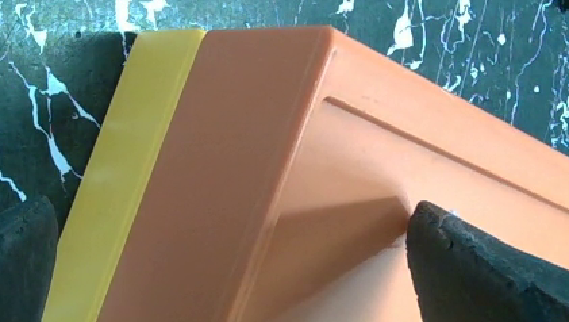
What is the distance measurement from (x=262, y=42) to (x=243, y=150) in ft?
0.10

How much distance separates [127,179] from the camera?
0.20 metres

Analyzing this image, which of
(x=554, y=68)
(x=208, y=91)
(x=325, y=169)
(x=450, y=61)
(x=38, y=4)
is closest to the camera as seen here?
(x=325, y=169)

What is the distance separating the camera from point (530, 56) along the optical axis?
386 mm

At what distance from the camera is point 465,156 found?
6.00 inches

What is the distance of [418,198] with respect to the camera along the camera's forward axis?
0.494 ft

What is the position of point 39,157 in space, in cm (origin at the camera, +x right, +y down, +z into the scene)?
(-10.4, -0.1, 24.0)

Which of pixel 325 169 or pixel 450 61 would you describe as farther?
pixel 450 61

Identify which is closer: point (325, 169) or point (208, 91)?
point (325, 169)

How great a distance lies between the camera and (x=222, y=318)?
5.07 inches

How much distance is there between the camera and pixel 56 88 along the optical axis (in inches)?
9.37

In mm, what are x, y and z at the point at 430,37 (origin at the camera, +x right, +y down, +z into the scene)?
(83, -71, 339)

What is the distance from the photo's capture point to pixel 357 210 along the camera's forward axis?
142 mm

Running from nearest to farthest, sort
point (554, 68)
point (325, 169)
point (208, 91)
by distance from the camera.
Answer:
point (325, 169), point (208, 91), point (554, 68)

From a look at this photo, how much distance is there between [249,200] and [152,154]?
0.201 ft

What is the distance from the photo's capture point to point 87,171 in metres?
0.24

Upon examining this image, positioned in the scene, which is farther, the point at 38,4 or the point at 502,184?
the point at 38,4

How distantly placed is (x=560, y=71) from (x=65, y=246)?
33.7 cm

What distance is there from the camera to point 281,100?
135 millimetres

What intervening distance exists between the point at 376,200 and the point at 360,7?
190 millimetres

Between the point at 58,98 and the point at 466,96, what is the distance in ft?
0.79

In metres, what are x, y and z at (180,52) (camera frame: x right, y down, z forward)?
(-0.035, -0.037, 0.193)

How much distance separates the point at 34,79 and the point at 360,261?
0.527ft
